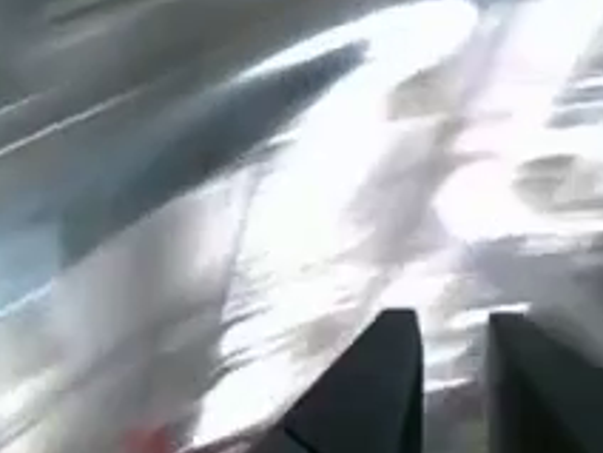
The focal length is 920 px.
So how far away from us is the spot at x=152, y=257 in this picture? Roughly is fine. Estimated at 7 ft.
What's the depth to the spot at x=300, y=346? Roughly is fine. Close to 9 ft.
ok so the spot at x=493, y=64 and the spot at x=524, y=448, which one is further away from the camera in this shot The spot at x=493, y=64 is more distant.
Length of the straight line joining the spot at x=524, y=448 and the spot at x=521, y=232? Roughly is fine. Somewhere around 9 ft.
I need to know if the spot at x=556, y=49 is closer than 5 ft to the camera. no
Between the spot at x=152, y=257 and the spot at x=345, y=292, how far is it? Roughly is fine. Around 3 ft, point to point.
For this image, determine the depth of the spot at x=521, y=232. Roughly is fine. Estimated at 9 ft.
